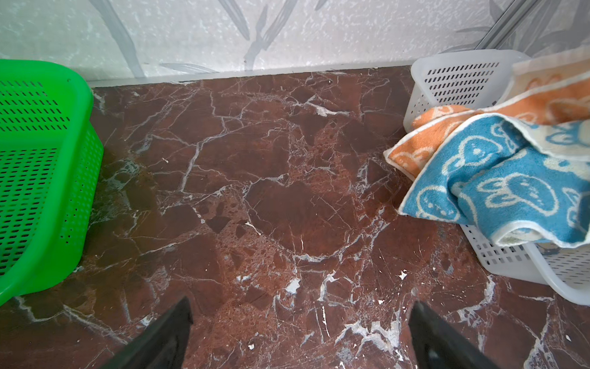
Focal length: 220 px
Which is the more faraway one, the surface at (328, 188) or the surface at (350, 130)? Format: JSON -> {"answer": "surface at (350, 130)"}
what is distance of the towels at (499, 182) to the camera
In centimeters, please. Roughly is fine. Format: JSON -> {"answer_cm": 23}
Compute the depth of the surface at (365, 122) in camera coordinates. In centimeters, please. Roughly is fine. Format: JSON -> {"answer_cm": 43}
